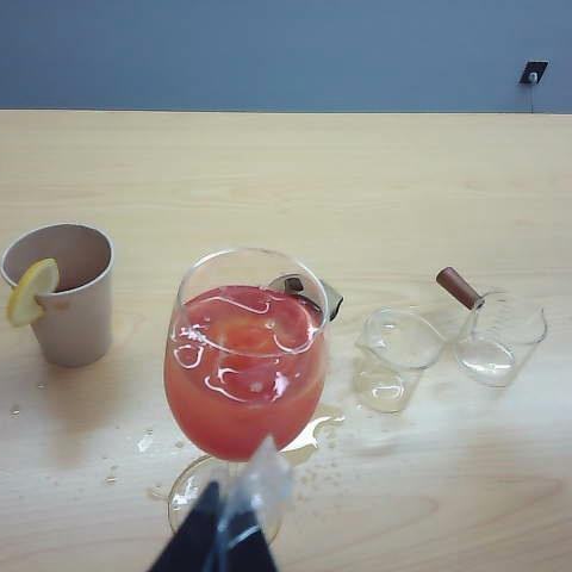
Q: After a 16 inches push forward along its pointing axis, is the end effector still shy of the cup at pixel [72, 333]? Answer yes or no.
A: no
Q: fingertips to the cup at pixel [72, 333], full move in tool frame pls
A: The gripper should go 0.14 metres left, 0.14 metres down and 0.26 metres forward.
